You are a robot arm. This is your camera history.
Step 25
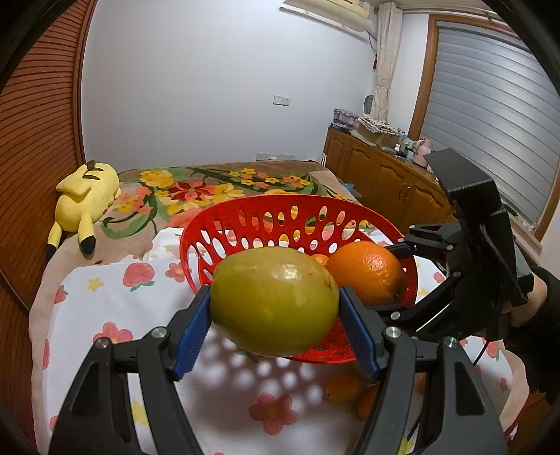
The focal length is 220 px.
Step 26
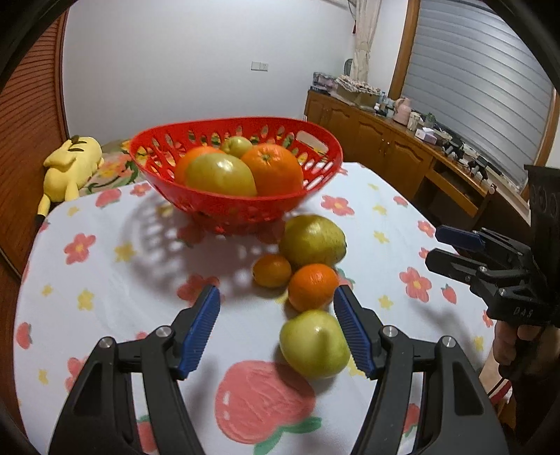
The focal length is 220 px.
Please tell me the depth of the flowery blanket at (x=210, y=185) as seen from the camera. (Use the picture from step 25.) ~107 centimeters
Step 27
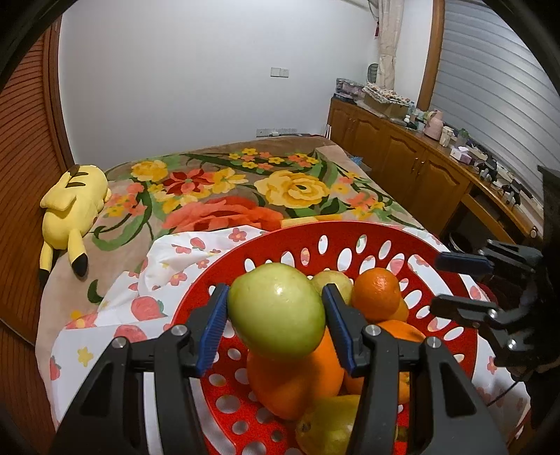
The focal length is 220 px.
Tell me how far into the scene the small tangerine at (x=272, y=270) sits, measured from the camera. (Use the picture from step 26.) ~19 centimeters
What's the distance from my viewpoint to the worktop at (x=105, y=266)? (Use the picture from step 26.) ~18 centimeters
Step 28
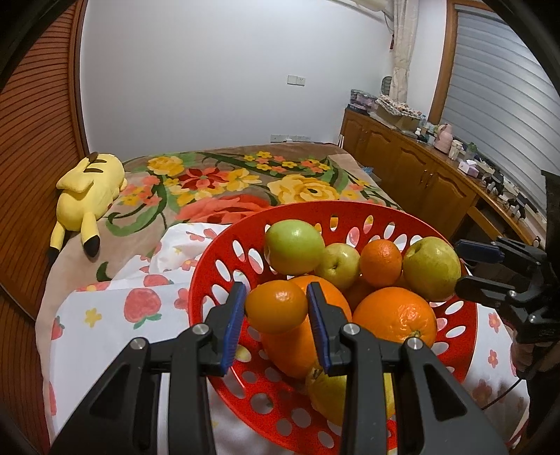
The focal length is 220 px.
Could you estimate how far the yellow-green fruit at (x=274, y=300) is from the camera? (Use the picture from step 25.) ~9 centimeters
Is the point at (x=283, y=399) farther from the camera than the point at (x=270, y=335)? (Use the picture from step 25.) Yes
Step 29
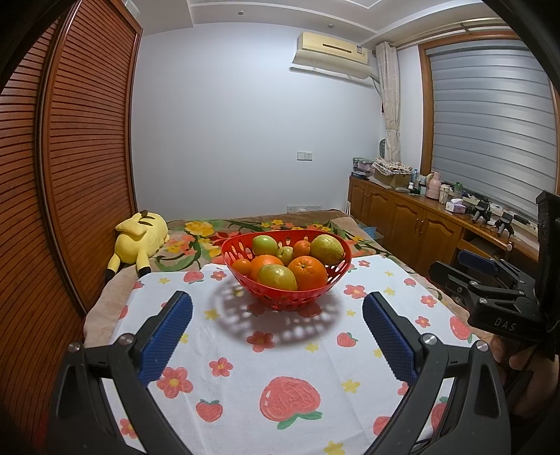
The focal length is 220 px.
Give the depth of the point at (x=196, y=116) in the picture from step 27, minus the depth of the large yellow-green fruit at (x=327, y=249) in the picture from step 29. 116 centimeters
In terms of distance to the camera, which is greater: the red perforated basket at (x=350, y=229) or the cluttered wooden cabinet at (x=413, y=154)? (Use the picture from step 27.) The cluttered wooden cabinet
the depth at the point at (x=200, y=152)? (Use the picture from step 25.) ~184 centimeters
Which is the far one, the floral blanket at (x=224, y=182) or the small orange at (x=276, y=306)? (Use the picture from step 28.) The floral blanket
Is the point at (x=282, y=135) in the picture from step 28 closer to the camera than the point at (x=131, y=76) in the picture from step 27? No
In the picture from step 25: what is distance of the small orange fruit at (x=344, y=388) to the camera ~16 centimeters
